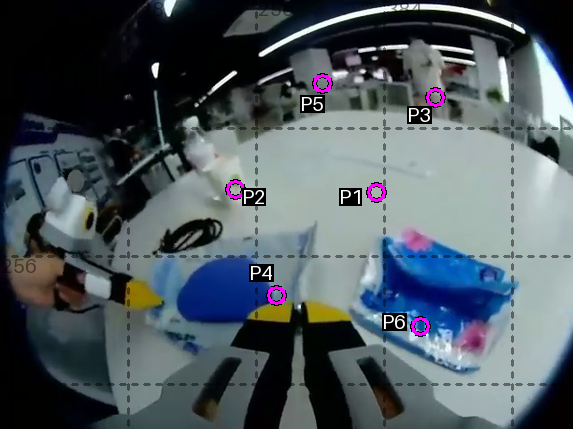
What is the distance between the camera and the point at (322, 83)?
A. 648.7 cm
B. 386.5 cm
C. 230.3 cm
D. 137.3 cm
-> B
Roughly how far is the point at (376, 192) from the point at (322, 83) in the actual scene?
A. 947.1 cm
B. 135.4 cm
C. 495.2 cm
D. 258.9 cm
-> C
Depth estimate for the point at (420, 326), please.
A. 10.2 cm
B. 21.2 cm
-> A
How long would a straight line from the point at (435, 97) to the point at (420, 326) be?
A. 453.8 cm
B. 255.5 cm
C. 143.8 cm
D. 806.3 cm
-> B
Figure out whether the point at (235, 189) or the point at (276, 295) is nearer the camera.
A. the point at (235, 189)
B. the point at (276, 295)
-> B
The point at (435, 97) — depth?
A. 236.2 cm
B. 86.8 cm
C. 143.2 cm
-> C
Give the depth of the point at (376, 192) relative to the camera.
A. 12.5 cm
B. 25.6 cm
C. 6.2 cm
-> B
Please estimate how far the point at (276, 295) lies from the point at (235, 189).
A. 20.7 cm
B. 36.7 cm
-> A
